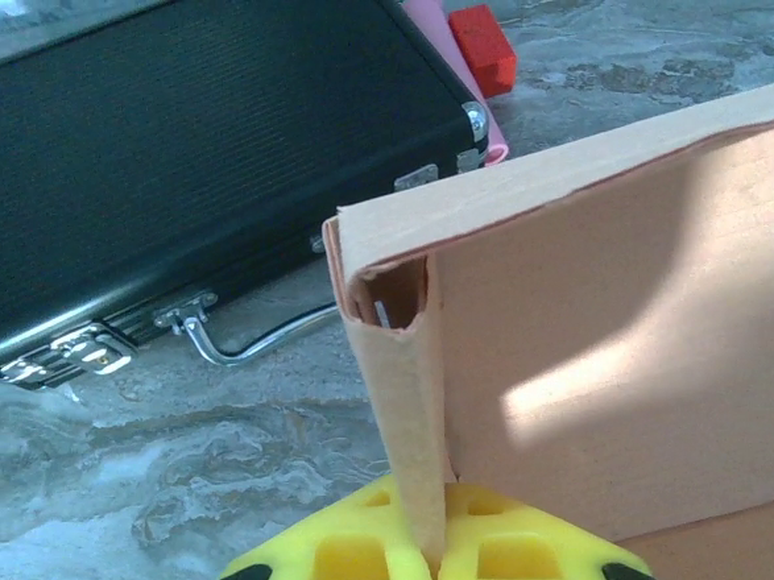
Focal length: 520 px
does the gripper's pointing line pass within 0.05m of the pink tube
A) No B) Yes
-> A)
To center the red block on the gripper's axis, what sideways and vertical motion is required?
A) right by 0.037m, then down by 0.081m B) left by 0.037m, then up by 0.081m C) left by 0.037m, then down by 0.081m D) right by 0.037m, then up by 0.081m
-> D)
How far is the black case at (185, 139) laterally from where the fingertips are?
A) left by 0.139m B) right by 0.139m
-> A)
Using the camera on the wrist, should the hand be nudged up or down to point right at the black case?
A) up B) down
-> A)
Given the gripper's current pointing direction, how far ahead of the fingertips is the pink tube?
A) 0.712m B) 0.342m
-> B)
